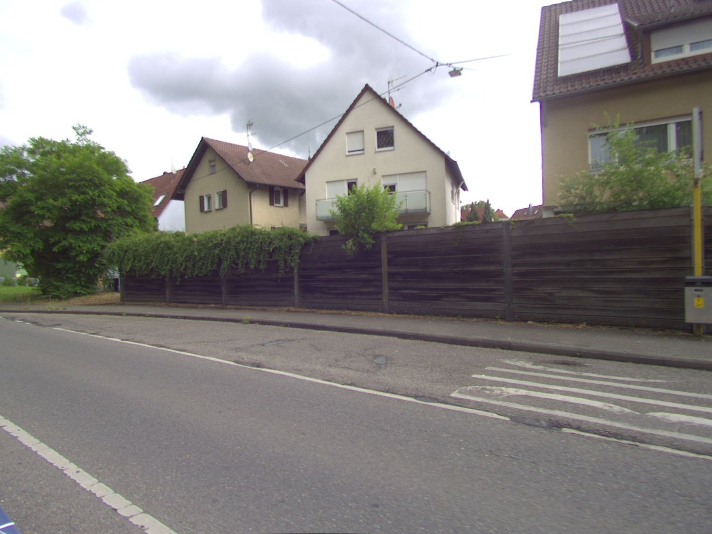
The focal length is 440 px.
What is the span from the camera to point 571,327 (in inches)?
335

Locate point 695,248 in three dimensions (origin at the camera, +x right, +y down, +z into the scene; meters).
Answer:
(5.51, -0.29, 7.70)

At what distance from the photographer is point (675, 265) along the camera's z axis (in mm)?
7890

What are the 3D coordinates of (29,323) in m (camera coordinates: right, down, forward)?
(-10.42, 1.76, 13.41)

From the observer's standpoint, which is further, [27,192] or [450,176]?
[450,176]

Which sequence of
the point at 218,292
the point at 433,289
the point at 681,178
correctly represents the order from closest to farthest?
the point at 681,178, the point at 433,289, the point at 218,292

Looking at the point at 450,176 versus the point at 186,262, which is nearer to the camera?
the point at 186,262

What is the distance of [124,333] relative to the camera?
34.3ft

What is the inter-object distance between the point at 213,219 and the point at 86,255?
1284cm

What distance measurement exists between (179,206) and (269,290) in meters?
26.7

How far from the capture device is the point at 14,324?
13.2m

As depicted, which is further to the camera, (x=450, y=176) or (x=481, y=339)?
(x=450, y=176)

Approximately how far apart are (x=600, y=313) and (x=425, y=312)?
11.6 ft

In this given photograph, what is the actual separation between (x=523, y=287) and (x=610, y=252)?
65.1 inches

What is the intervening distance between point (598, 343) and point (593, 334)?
785 mm

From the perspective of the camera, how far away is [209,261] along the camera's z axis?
556 inches

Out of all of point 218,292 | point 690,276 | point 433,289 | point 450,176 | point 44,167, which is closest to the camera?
point 690,276

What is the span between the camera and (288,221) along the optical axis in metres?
31.0

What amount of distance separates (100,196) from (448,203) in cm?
1780

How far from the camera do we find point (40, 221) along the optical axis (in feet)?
55.1

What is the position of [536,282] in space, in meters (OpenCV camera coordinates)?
(3.57, 0.31, 9.17)

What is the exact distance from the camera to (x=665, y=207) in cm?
791

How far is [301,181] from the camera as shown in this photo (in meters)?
26.7
